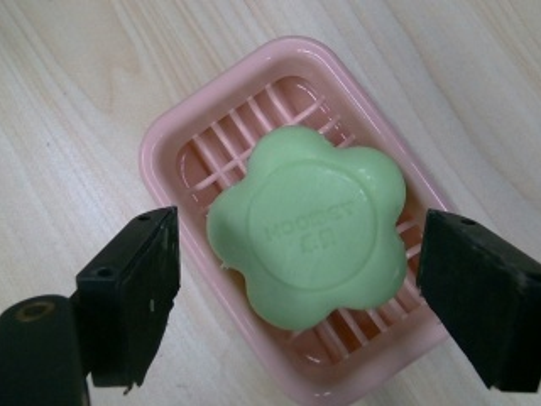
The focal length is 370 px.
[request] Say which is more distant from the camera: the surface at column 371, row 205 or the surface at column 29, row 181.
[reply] the surface at column 29, row 181
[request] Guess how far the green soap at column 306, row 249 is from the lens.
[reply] about 108 millimeters
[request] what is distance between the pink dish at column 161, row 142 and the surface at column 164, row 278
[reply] about 68 millimeters
